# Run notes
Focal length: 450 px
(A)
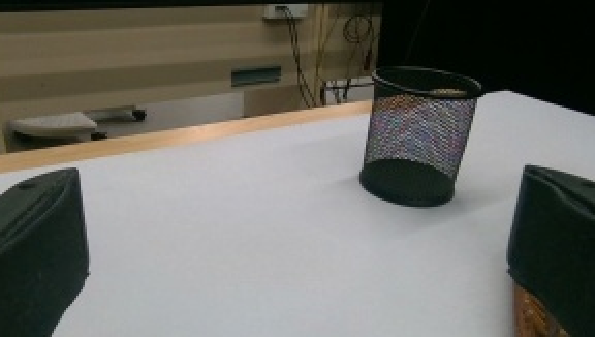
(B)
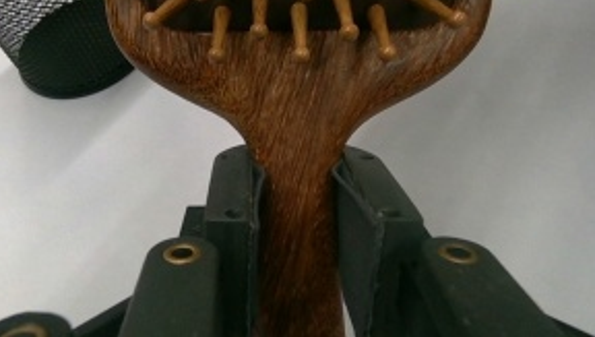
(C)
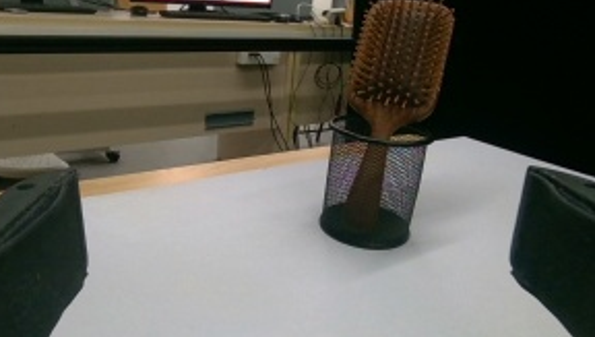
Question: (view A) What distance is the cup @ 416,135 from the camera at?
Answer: about 36.3 cm

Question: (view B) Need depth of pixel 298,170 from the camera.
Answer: about 8.4 cm

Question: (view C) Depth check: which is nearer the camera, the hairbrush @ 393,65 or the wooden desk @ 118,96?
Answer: the hairbrush

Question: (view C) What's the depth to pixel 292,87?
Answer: about 177.9 cm

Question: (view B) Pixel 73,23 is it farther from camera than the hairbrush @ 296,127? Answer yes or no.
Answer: yes

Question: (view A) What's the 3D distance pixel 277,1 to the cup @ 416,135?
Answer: about 102.3 cm

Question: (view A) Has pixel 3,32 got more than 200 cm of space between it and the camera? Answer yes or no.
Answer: no

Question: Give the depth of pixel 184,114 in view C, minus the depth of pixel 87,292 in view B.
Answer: 140.1 cm

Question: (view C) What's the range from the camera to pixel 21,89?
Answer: about 123.2 cm

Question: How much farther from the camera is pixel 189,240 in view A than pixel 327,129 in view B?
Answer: 23.0 cm

